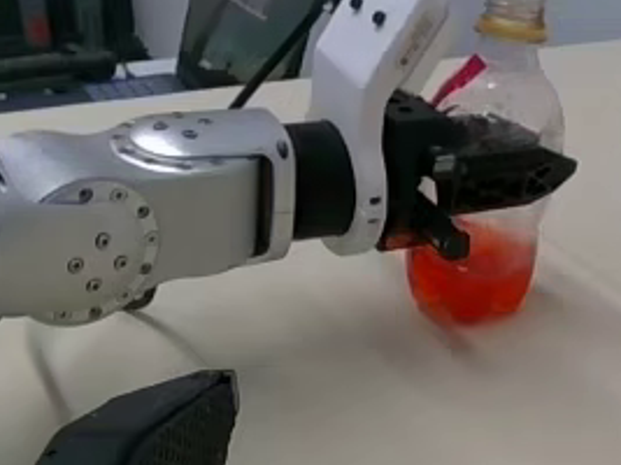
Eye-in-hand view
Is the spot at pixel (617,322) further back in the scene than the spot at pixel (275,156)?
Answer: yes
Answer this for the image: the spot at pixel (515,401) closer to the camera than the spot at pixel (150,463)?
Answer: no
At what distance from the camera does the spot at pixel (50,382) appear? (Unit: millimeters)
Answer: 379 millimetres
Based on this photo, what's the distance between the spot at pixel (452,368) and the spot at pixel (275,156)? (Unit: millimeters)
Answer: 120 millimetres
does the camera sit more than 890 millimetres from the spot at pixel (452,368)
Answer: no
how far away is the spot at pixel (31,310) from the camera in this shot
(Unit: millimeters)
Answer: 320 millimetres
Find the real distance, not the image one, between the spot at pixel (617,322) and the spot at pixel (150,463). (Unit: millimeters)
Answer: 385 millimetres
